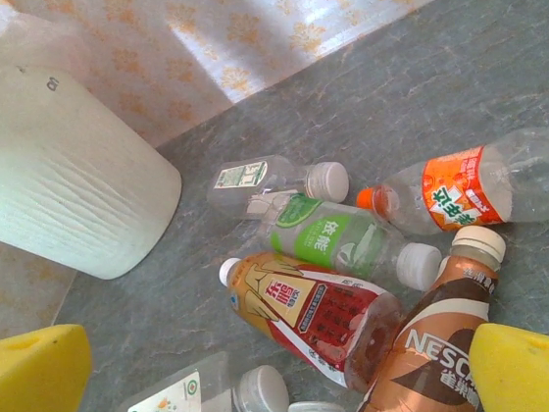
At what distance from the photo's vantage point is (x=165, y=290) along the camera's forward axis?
19.65 inches

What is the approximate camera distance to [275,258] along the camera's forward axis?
326mm

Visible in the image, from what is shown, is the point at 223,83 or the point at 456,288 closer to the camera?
the point at 456,288

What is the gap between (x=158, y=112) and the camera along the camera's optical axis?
2.386 feet

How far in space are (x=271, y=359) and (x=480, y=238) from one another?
20.2cm

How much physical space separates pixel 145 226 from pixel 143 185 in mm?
58

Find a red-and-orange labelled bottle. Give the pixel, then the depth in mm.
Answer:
(314, 309), 261 mm

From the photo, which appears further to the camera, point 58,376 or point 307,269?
point 307,269

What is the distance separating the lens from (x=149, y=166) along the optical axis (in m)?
0.579

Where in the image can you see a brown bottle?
[431, 358]

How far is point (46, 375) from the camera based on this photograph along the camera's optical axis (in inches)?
3.12

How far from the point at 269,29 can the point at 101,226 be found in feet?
1.193

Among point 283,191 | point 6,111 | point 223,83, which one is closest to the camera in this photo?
point 283,191

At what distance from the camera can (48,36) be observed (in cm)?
47.1

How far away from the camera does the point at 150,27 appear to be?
1.904 ft

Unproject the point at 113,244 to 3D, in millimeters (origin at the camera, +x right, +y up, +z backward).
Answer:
(-227, -54, -542)

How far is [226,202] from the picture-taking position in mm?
427

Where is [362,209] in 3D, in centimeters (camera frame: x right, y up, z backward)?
(7.0, -0.3, -30.5)

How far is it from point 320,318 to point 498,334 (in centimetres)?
17.9
